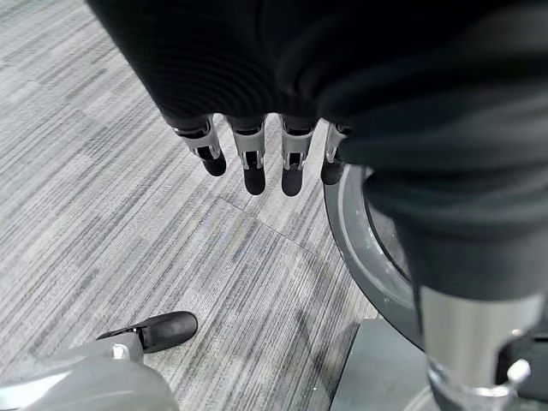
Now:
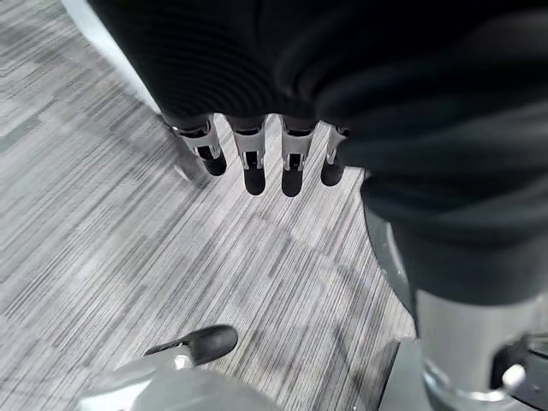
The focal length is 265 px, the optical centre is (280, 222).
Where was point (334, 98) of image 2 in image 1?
on the gripper
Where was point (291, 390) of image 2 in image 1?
[251, 374]
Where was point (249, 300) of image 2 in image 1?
[211, 285]
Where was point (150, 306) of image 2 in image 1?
[102, 291]
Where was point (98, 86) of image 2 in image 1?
[50, 54]
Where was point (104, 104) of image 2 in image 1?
[56, 74]
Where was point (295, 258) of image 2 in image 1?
[261, 242]
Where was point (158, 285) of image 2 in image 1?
[113, 269]
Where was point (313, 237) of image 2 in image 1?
[280, 221]
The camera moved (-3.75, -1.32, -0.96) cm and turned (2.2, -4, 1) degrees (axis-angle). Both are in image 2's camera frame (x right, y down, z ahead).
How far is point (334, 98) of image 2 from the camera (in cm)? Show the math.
Same point in image 1: it moves with the camera, so can't triangulate
Depth by eye ≈ 5.2 cm
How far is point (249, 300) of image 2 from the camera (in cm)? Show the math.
Same point in image 1: (211, 285)
Lens distortion: small
Corrected for the turn = (211, 285) rotated by (-2.2, 4, -1) degrees = (231, 296)
Shift in x = 231 - 249 = -18 px
Pixels from centre = 231 - 280 = -49 px
Depth = (focal length * move right - pixels from centre * move ahead) / shift = (265 * (-3.75) - (-49) * (-0.96)) / (-18) = (-993.75 - 47.04) / (-18) = -1040.79 / (-18) = 57.8 cm
